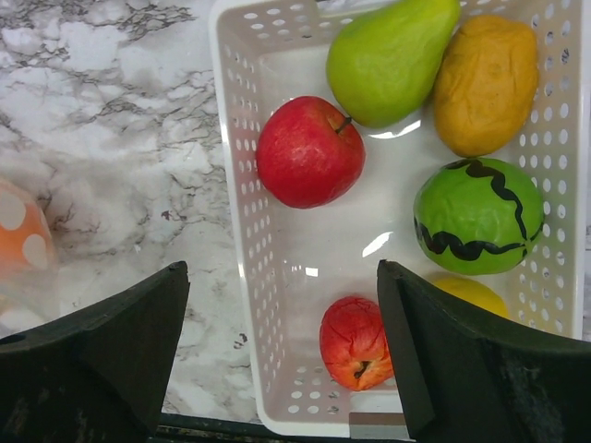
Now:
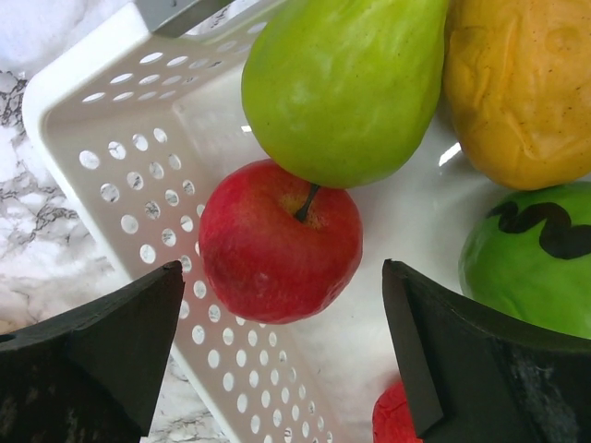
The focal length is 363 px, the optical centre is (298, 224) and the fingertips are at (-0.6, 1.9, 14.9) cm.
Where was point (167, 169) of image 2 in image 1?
[250, 87]
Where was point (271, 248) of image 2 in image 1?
[322, 134]
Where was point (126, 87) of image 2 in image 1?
[266, 20]
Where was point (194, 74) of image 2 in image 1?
[294, 36]
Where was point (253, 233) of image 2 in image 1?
[313, 122]
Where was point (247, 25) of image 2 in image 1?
[343, 16]
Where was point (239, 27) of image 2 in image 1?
[339, 15]
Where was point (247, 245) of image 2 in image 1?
[308, 127]
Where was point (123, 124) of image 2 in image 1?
[241, 46]
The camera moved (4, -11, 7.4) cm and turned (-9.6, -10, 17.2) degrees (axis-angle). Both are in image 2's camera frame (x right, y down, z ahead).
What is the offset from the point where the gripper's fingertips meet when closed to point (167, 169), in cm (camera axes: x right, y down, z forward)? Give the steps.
Match in image 1: (250, 87)
Lens distortion: small
Without the rotation = (250, 87) rotated by (9.6, 10, -17.2) degrees = (262, 29)
Disparity in y = 29 - 169 = -140 px
Pixels from centre = 29 - 224 = -195 px
Depth = (focal length * move down - pixels from centre * move ahead) / disparity = (363 * (-11) - (-195) * 7.4) / (-140) = (-3993 - (-1443)) / (-140) = -2550 / (-140) = 18.2 cm
Right of the camera = (x - centre x) * depth / focal length = (167 - 298) * 18.2 / 363 = -6.6 cm
Down from the camera = (y - centre y) * depth / focal length = (169 - 224) * 18.2 / 363 = -2.8 cm
From the fingertips = (right, down, depth) - fingertips = (-6.6, -2.8, 18.2) - (-0.6, 1.9, 14.9) = (-6.0, -4.7, 3.3) cm
Is that point where the fingertips would close? no
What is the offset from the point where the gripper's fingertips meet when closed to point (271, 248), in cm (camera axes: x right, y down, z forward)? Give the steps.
Match in image 1: (322, 134)
Lens distortion: small
Without the rotation = (322, 134) rotated by (9.6, 10, -17.2) degrees = (350, 51)
Disparity in y = 51 - 248 = -197 px
Pixels from centre = 51 - 224 = -173 px
Depth = (focal length * move down - pixels from centre * move ahead) / disparity = (363 * (-11) - (-173) * 7.4) / (-197) = (-3993 - (-1280.2)) / (-197) = -2712.8 / (-197) = 13.8 cm
Right of the camera = (x - centre x) * depth / focal length = (271 - 298) * 13.8 / 363 = -1.0 cm
Down from the camera = (y - centre y) * depth / focal length = (248 - 224) * 13.8 / 363 = 0.9 cm
From the fingertips = (right, down, depth) - fingertips = (-1.0, 0.9, 13.8) - (-0.6, 1.9, 14.9) = (-0.4, -1.0, -1.1) cm
Is that point where the fingertips would close? maybe
